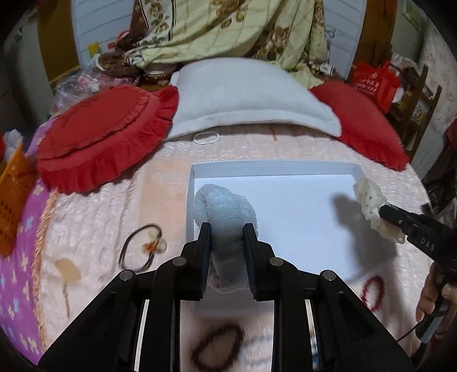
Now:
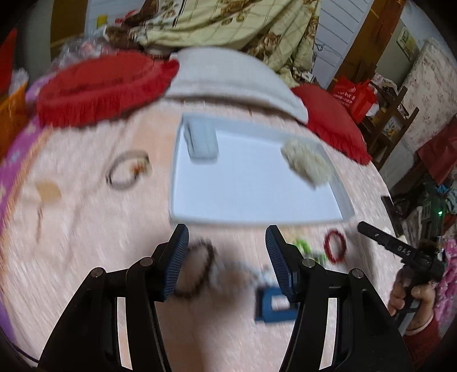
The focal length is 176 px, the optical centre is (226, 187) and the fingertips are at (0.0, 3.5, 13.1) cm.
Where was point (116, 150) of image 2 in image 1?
[125, 222]
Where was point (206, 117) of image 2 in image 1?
[222, 165]
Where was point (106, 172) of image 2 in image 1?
[118, 253]
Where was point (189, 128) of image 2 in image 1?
[203, 200]
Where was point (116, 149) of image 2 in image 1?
[124, 221]
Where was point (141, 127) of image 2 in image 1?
[147, 186]
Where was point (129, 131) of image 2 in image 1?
[134, 194]
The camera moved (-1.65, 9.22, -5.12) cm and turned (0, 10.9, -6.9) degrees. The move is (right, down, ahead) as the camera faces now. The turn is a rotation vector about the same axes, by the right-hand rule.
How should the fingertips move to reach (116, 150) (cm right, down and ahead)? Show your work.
In image 1: (125, 222)
Lens distortion: too large to triangulate
Depth by eye ≈ 23.8 cm
Right of the camera ≈ -17.5 cm
Down from the camera ≈ -5.9 cm
Offset = (right, down, depth) - fingertips = (-17.5, -5.9, 23.8) - (0.0, 3.5, 13.1) = (-17.5, -9.4, 10.7) cm
Between the fingers? no
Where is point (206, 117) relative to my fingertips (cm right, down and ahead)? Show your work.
In image 1: (222, 165)
Lens distortion: too large to triangulate
Depth by eye ≈ 31.4 cm
Right of the camera ≈ -3.7 cm
Down from the camera ≈ -13.2 cm
Offset = (right, down, depth) - fingertips = (-3.7, -13.2, 31.4) - (0.0, 3.5, 13.1) = (-3.7, -16.7, 18.3) cm
Between the fingers? no
